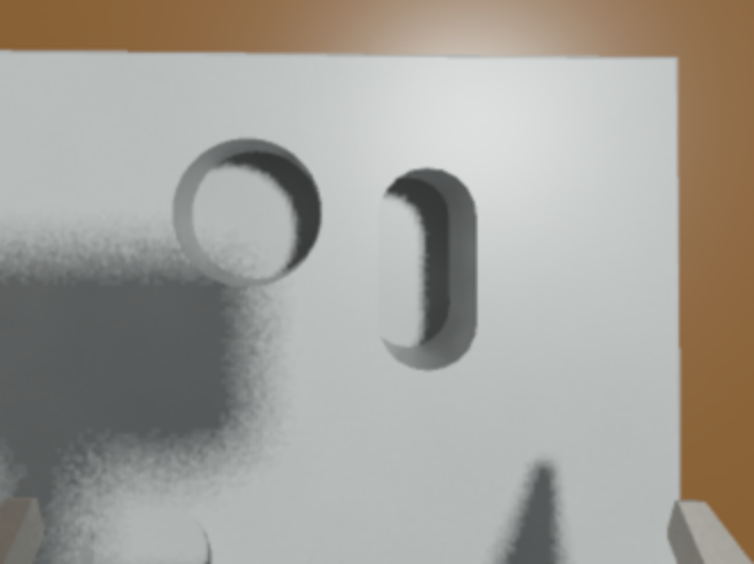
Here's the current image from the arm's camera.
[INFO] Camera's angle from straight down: 6°
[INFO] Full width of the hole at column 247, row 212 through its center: 0.02 meters
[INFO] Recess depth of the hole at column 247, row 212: 0.02 meters
